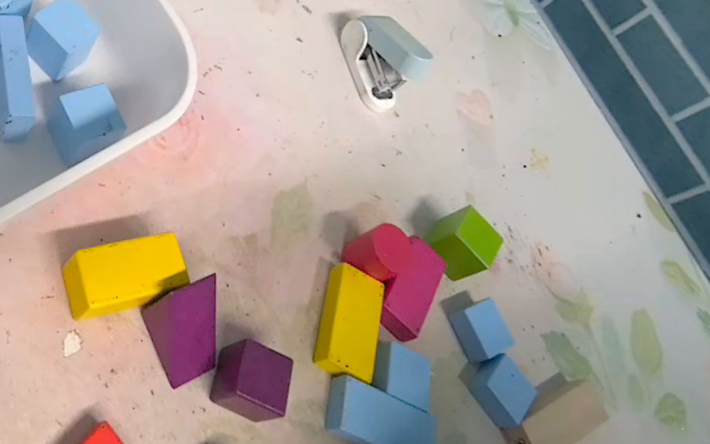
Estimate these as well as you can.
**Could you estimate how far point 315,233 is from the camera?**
Close to 0.418 m.

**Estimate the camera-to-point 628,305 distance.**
Maybe 0.592 m.

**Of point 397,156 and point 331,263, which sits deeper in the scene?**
Point 397,156 sits farther back.

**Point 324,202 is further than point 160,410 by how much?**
That's about 0.119 m.

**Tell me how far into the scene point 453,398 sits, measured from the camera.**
I'd say 0.445 m.

